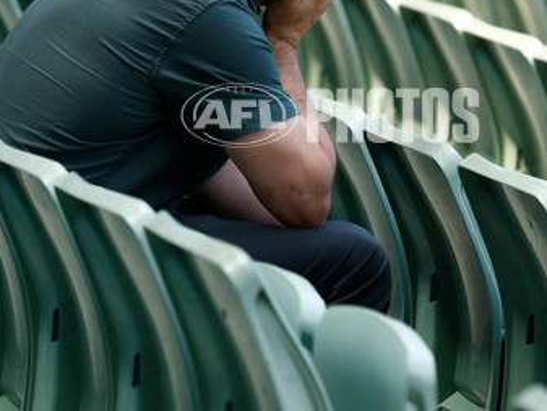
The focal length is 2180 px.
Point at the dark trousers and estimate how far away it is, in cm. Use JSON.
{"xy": [312, 255], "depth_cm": 364.0}
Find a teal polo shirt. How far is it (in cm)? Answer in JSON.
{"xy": [140, 62], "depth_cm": 356.5}
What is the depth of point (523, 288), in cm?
353.9
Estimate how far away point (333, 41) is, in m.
4.509
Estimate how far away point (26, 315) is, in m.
3.460
